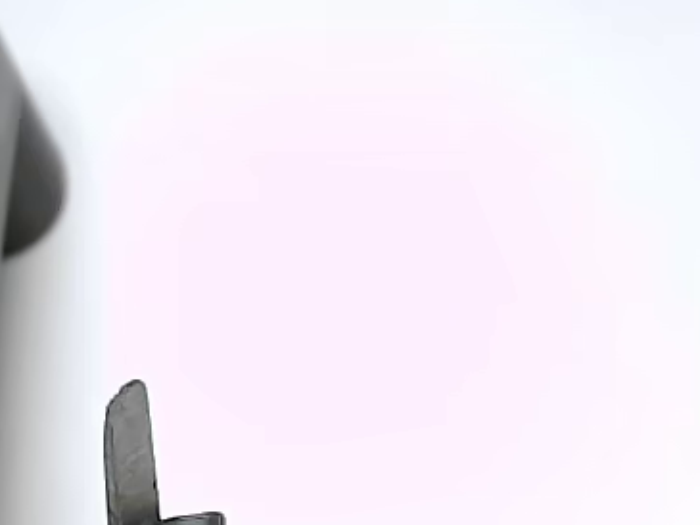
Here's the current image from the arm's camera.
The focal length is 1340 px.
* **the spot at pixel 296,248 depth (from camera):** 319 mm
* **the spot at pixel 93,50 depth value:** 350 mm
* **viewer distance to the spot at pixel 87,35:** 353 mm
* **the spot at pixel 536,100 camera range:** 333 mm
* **range to the spot at pixel 254,255:** 319 mm
* **depth at the spot at pixel 108,282:** 319 mm
* **the spot at pixel 497,255 depth estimate:** 315 mm
